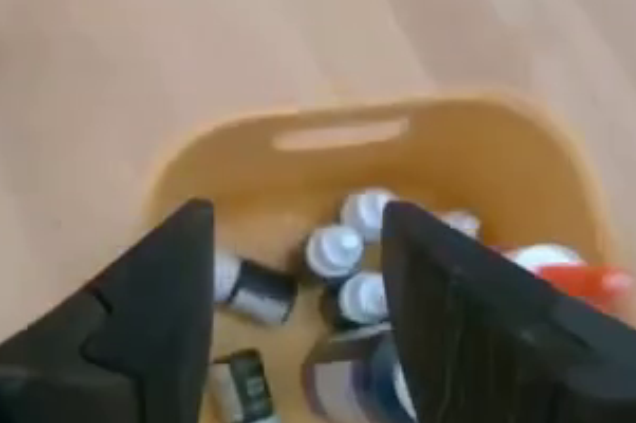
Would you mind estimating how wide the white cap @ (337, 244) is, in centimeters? Around 1.9 cm.
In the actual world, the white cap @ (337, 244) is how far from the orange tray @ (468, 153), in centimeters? Around 5.7 cm.
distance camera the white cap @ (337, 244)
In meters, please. Around 0.237 m.
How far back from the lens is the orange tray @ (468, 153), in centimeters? Around 24.3 cm.
